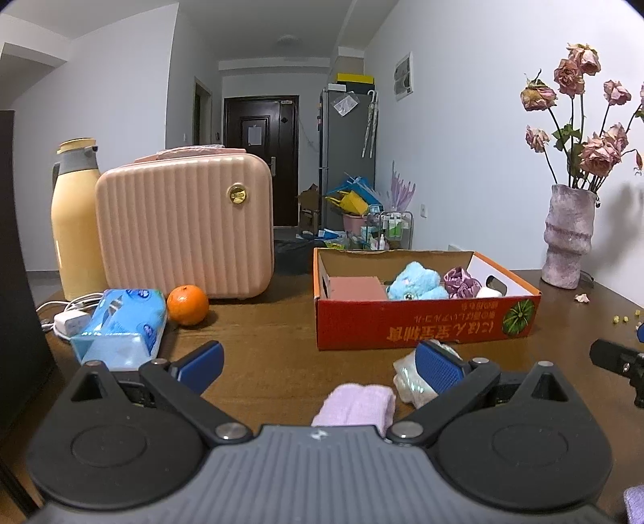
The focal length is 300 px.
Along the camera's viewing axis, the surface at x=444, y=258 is 55.8 centimeters out.
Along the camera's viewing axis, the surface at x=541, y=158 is 80.6 centimeters out.
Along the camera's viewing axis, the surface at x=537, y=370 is 7.9 centimeters out.
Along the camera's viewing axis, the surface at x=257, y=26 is 259.6 centimeters out.
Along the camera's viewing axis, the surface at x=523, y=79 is 78.9 centimeters out.
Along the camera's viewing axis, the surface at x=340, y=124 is 276.3 centimeters out.
